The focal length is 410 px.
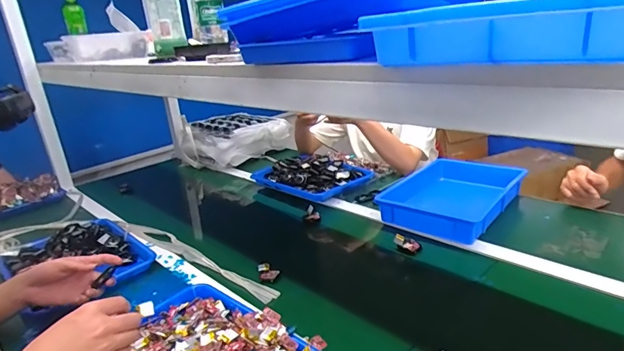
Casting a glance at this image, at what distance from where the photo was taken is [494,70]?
310 mm

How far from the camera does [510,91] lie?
310mm

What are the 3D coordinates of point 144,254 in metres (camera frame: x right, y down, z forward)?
(-0.350, 0.166, 0.857)

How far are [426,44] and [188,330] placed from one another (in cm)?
52.9

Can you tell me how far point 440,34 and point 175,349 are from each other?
50.7 centimetres

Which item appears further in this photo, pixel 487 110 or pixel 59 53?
pixel 59 53

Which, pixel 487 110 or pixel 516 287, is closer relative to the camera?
pixel 487 110

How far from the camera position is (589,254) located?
2.551ft

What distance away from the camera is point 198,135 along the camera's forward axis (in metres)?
1.498

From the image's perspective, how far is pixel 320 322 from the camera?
768 millimetres

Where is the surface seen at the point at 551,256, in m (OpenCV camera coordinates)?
(0.459, 0.155, 0.787)

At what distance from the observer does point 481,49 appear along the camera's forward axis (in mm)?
307

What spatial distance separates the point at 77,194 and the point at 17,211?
167 millimetres

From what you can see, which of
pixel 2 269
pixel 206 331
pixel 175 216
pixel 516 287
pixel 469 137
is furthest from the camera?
pixel 469 137

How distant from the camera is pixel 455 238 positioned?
84.5 centimetres

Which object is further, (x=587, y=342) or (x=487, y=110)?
(x=587, y=342)

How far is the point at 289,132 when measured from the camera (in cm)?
153.6

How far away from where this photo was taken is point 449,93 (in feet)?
1.139

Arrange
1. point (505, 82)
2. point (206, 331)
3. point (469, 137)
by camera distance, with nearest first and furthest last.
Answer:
1. point (505, 82)
2. point (206, 331)
3. point (469, 137)

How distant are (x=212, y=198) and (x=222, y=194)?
0.343ft

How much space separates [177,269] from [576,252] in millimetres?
788

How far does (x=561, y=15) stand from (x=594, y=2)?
19 millimetres

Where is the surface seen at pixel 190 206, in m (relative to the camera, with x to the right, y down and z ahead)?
(-0.470, 0.120, 1.586)
